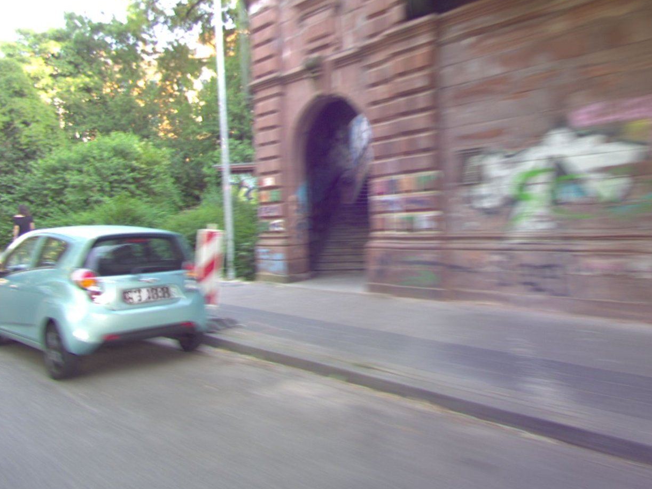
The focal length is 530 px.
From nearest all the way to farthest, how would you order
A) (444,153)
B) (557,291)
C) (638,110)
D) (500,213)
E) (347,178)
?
(638,110) < (557,291) < (500,213) < (444,153) < (347,178)

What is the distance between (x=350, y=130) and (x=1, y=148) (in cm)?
1461

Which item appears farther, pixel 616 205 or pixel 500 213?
pixel 500 213

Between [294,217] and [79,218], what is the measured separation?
35.3 ft

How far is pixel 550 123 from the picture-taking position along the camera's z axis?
6771mm

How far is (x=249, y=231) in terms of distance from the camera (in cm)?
1347

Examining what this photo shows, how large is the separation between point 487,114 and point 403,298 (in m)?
3.12

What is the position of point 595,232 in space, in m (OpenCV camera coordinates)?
(3.42, -0.14, 6.41)

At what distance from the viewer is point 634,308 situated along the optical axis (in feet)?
19.8

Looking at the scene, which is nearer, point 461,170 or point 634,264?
point 634,264

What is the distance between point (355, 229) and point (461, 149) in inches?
278

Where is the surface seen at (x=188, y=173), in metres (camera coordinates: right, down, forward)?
(-7.66, -3.95, 31.25)

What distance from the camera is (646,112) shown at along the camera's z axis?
585cm

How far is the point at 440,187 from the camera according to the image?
26.5 ft

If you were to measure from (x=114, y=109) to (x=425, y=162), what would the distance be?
99.9 ft

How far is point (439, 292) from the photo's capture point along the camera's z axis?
8066 mm

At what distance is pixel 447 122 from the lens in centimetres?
801

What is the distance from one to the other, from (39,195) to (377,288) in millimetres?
17975

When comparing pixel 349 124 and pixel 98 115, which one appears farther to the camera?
pixel 98 115

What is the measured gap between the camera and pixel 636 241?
6.04 metres

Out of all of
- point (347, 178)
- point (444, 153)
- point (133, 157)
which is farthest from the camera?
point (133, 157)

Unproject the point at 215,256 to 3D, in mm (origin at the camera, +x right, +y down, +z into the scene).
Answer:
(-1489, 149, 7548)

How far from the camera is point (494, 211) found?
7521 mm
